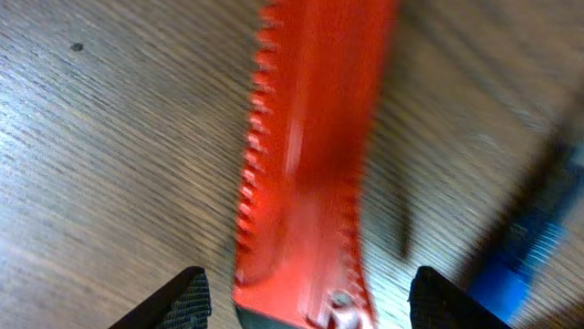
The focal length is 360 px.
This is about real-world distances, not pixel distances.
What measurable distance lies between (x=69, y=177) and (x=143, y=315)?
0.047 m

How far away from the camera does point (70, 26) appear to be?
82mm

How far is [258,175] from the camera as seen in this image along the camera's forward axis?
0.286ft

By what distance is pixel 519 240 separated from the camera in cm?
9.6

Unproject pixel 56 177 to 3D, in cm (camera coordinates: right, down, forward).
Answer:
(-6.1, 0.3, 9.6)

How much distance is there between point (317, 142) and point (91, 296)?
0.275ft

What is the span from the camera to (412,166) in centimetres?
9.2

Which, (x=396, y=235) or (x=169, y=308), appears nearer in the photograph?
(x=169, y=308)

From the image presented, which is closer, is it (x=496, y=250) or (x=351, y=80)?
(x=351, y=80)

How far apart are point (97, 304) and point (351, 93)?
0.318 ft

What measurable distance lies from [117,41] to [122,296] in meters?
0.073

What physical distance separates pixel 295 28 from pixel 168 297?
0.205ft

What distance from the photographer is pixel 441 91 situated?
8.4 cm

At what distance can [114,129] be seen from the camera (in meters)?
0.091

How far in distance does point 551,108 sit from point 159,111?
0.097 metres

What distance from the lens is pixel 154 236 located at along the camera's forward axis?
4.00 inches

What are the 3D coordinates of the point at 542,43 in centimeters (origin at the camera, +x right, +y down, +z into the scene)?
(5.9, -2.8, 7.9)

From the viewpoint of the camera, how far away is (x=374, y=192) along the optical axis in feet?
0.310

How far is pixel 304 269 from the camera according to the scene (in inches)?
3.62

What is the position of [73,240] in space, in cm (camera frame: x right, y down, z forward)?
(-6.1, 2.1, 10.3)
